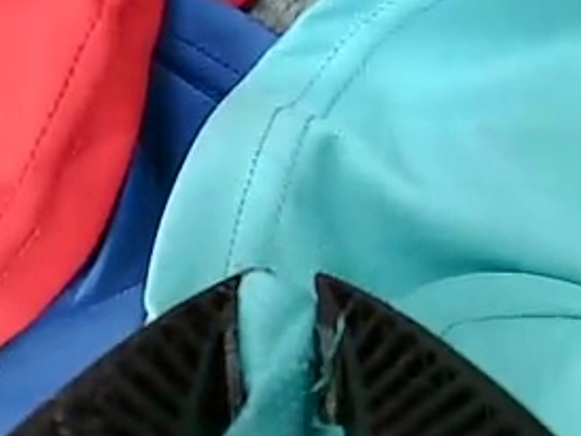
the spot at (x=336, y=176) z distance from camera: 7.3 inches
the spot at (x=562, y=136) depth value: 8.0 inches
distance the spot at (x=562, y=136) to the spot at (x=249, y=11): 3.0 inches
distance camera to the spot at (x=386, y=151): 7.6 inches
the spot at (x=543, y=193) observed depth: 8.0 inches
